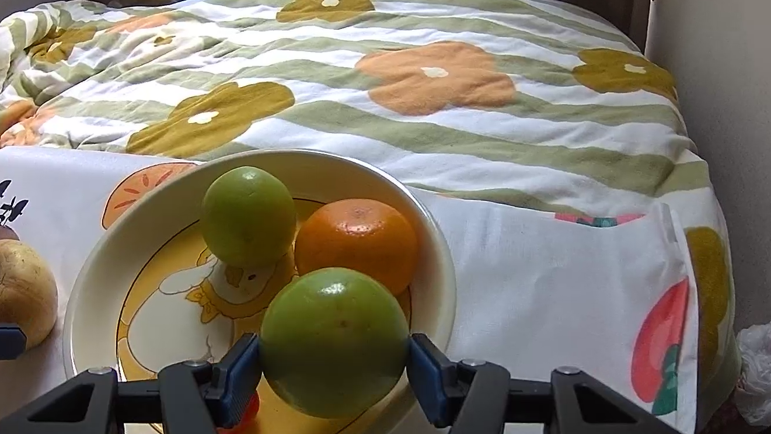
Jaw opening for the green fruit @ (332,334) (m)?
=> 0.043 m
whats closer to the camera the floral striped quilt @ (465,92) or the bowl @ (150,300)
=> the bowl
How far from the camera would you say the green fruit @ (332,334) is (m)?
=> 0.117 m
